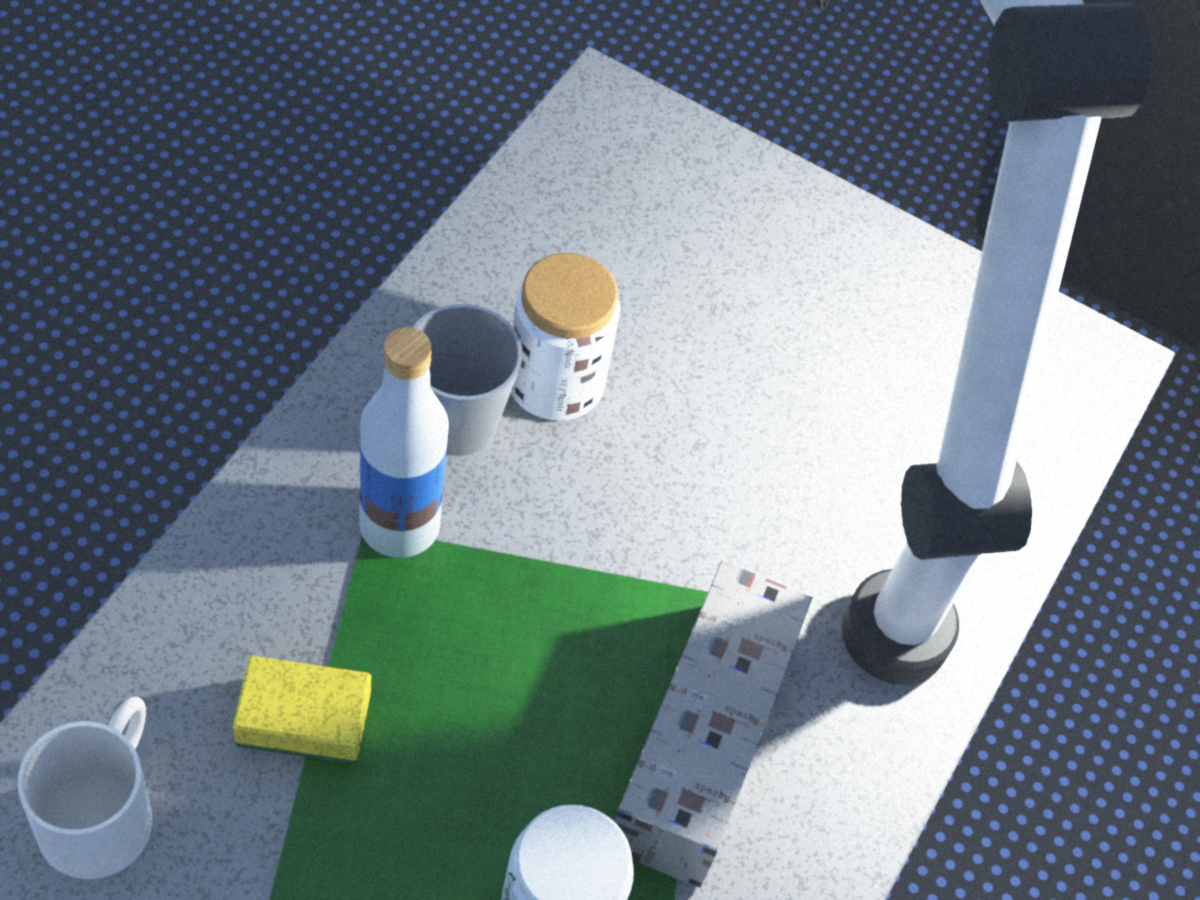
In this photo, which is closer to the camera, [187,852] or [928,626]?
[187,852]

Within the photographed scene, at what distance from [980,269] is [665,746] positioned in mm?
382

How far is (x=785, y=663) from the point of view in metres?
1.310

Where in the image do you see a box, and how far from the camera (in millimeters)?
[711,723], 1280 millimeters

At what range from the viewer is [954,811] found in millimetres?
2149

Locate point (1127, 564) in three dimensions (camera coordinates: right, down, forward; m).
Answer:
(0.657, 0.143, 2.351)

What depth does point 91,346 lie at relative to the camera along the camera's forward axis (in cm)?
234.8

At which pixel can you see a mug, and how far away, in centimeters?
(88, 793), 127.8 centimeters

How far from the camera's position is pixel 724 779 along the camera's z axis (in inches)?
49.58

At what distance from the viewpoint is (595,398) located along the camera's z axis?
4.849ft

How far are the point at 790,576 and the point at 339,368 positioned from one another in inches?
15.30

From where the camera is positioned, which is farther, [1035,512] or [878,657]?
[1035,512]

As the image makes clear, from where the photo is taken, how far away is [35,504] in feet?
7.294

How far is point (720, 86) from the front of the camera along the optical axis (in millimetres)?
2700

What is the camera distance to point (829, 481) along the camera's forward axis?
1.483 m

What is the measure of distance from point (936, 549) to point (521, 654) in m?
0.321

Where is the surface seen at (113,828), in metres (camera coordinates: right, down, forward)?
(-0.308, 0.240, 1.196)

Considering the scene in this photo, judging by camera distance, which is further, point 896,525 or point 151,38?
point 151,38

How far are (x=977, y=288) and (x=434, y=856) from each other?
0.526 metres
